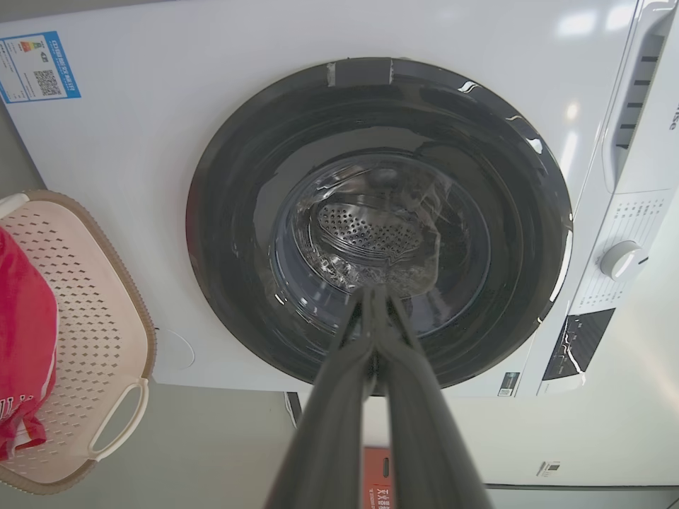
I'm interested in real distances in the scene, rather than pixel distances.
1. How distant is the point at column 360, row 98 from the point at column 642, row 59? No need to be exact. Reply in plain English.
Straight-line distance, the point at column 642, row 59 to the point at column 360, row 98: 33 centimetres.
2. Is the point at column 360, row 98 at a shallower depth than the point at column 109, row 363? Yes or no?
yes
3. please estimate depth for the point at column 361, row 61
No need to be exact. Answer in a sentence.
The range from the camera to the point at column 361, row 61 is 39 centimetres.
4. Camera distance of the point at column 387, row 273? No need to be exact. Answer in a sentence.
Seen from the camera, the point at column 387, row 273 lies at a depth of 57 centimetres.
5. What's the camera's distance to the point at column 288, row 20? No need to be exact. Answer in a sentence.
Measured from the camera, the point at column 288, row 20 is 40 centimetres away.
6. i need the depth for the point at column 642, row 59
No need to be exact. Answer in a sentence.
The point at column 642, row 59 is at a depth of 35 centimetres.
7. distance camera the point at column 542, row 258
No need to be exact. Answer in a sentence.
From where the picture was taken, the point at column 542, row 258 is about 45 centimetres away.
